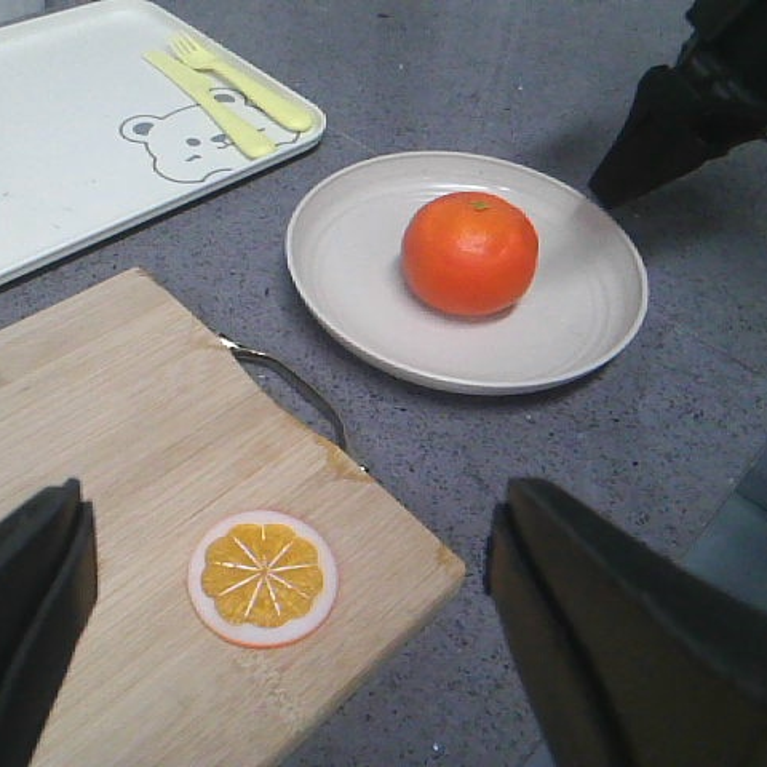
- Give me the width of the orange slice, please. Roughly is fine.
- About 0.06 meters
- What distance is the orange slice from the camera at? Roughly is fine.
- About 0.31 meters
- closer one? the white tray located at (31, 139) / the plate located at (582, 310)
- The plate
